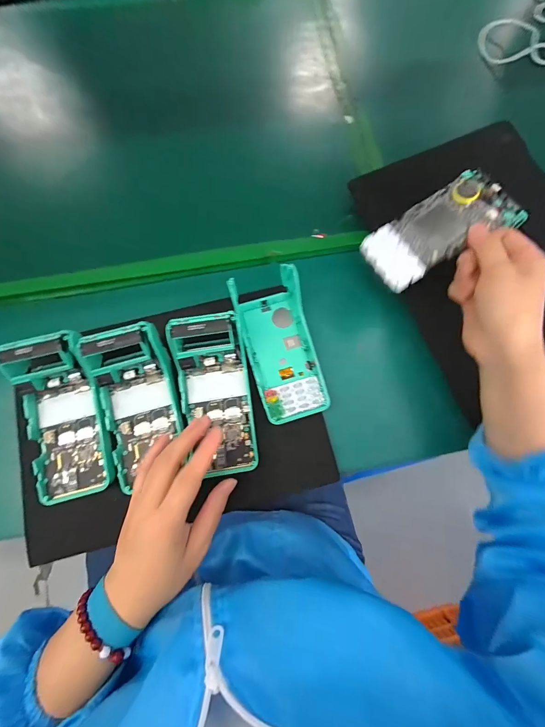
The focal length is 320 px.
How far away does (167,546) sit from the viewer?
262 millimetres

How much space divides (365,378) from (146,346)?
0.961 feet

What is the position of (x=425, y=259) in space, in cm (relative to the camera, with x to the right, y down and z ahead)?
(15.4, -10.5, 31.9)

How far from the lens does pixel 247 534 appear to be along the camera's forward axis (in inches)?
14.85

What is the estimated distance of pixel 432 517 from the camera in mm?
613

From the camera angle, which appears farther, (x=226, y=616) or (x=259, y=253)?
(x=259, y=253)

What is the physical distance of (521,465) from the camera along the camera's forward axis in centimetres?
28.5

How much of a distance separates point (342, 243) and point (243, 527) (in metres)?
0.375

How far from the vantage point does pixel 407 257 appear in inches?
12.71

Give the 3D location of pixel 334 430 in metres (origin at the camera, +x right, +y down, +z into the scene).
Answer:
(0.087, 0.094, 0.446)

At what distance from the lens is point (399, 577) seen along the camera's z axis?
23.78 inches

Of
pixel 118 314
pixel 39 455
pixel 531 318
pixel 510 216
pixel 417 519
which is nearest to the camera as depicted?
pixel 531 318

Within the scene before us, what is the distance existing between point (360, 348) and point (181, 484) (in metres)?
0.304

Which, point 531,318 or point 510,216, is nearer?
point 531,318

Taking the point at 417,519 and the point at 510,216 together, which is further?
the point at 417,519

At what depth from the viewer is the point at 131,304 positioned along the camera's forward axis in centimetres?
41.8

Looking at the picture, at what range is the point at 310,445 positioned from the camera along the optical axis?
0.367 metres

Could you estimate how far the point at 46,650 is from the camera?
266mm

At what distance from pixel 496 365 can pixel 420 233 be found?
0.151 m

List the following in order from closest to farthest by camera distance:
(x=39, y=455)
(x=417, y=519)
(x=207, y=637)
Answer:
(x=207, y=637) < (x=39, y=455) < (x=417, y=519)

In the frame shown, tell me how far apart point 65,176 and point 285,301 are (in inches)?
26.90

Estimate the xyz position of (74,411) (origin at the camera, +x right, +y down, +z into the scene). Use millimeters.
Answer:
(-242, 59, 385)

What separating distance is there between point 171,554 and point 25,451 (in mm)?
216
